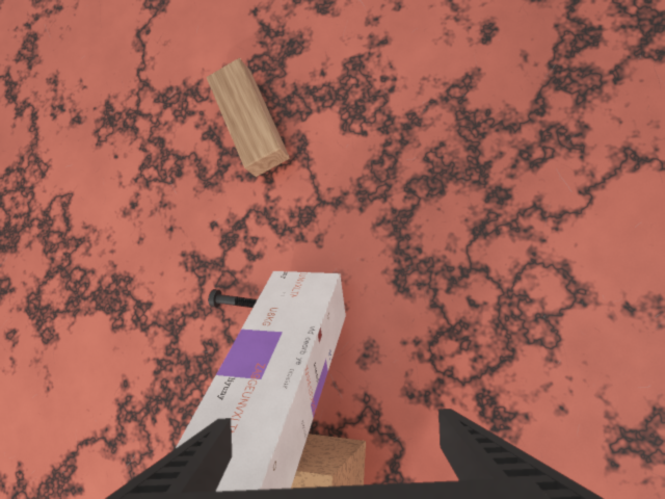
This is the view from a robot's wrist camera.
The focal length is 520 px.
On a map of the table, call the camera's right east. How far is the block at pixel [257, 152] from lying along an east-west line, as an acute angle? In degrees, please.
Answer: 66
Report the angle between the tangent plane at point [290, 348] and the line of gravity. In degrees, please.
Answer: 42
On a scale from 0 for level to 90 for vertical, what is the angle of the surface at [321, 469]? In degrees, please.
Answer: 89
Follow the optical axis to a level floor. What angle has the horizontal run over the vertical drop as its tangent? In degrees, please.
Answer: 17
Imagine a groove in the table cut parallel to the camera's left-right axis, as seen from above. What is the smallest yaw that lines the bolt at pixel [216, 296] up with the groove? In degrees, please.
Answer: 8
